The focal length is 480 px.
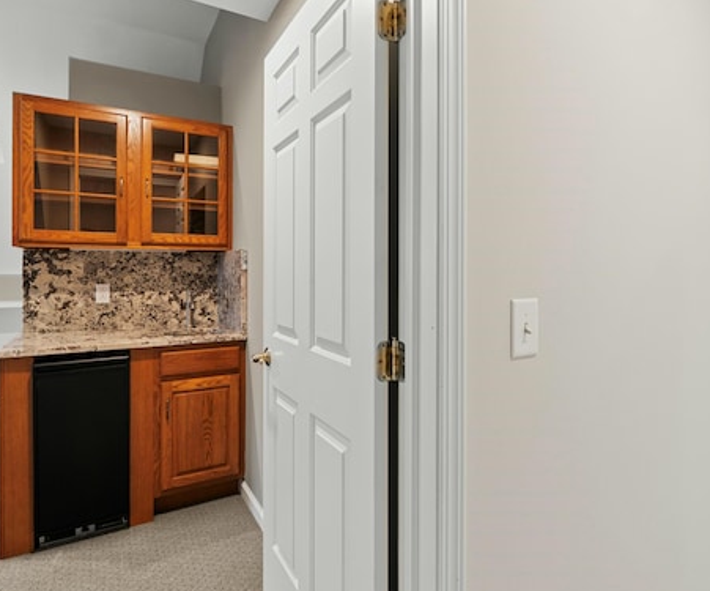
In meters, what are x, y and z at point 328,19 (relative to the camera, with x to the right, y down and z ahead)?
(-0.07, -0.78, 1.34)

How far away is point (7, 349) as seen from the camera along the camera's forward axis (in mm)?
2186

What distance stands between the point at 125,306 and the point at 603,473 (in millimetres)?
2771

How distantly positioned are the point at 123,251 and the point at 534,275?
2.62 meters

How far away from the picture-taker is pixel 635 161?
131 cm

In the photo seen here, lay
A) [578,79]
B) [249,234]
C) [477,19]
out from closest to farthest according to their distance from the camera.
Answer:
[477,19], [578,79], [249,234]

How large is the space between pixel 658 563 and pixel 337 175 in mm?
1495

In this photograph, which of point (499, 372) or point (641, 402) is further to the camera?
point (641, 402)

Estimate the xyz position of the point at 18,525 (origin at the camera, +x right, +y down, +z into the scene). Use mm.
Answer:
(-1481, 1008, 2206)

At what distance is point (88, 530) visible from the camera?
236 centimetres

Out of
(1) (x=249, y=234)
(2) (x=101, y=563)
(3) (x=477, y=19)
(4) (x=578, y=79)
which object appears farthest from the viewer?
(1) (x=249, y=234)

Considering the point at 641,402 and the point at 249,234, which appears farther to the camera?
the point at 249,234

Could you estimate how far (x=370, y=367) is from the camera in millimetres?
1137

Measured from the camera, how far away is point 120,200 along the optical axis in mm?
2670

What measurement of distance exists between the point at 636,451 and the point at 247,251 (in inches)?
81.2

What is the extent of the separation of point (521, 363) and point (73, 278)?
9.03 feet

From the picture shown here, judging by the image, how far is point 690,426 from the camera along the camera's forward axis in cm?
151

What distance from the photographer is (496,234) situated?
1.06m

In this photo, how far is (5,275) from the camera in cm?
473

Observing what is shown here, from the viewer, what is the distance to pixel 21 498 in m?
2.21

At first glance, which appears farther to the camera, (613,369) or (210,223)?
(210,223)

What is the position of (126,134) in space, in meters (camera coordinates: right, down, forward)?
(-1.26, -0.89, 2.66)

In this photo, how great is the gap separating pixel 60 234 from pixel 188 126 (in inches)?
35.8
